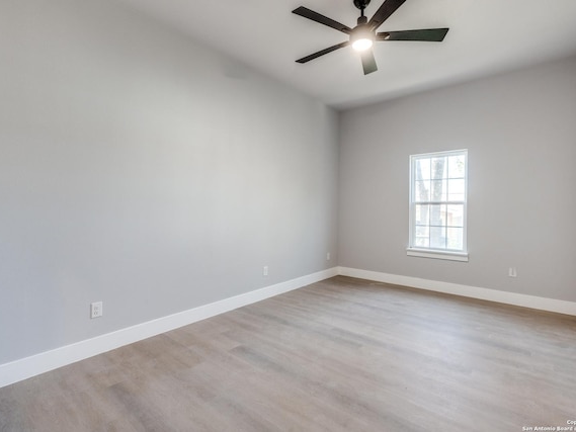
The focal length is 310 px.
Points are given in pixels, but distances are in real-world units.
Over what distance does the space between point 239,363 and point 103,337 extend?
1.18 meters

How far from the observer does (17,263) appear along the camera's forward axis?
84.2 inches

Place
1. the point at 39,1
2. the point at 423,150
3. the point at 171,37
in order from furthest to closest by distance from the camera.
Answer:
the point at 423,150 > the point at 171,37 > the point at 39,1

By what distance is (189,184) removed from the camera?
320cm

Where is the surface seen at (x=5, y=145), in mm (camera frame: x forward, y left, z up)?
(2079, 1921, 482)

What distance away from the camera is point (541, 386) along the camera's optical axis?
2.10m

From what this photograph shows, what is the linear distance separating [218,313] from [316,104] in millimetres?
3504

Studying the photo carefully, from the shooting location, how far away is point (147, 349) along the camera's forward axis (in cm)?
263

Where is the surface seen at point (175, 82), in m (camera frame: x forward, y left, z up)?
(3.05, 1.12, 1.33)

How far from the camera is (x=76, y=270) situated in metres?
2.41

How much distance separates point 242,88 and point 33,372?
333 centimetres

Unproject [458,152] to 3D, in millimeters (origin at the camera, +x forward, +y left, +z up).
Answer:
(4313, -2367, 890)

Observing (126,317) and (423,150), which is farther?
(423,150)

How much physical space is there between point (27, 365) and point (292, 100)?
161 inches

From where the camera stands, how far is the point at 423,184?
15.4 ft

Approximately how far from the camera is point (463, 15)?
271cm

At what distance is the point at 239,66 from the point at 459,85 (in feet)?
9.77

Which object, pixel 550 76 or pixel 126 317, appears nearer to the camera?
pixel 126 317

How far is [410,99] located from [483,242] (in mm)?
2314

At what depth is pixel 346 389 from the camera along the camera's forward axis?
2060mm

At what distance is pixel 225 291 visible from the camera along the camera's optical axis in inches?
141

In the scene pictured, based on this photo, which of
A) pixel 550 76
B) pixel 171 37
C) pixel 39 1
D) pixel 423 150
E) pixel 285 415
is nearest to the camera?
pixel 285 415
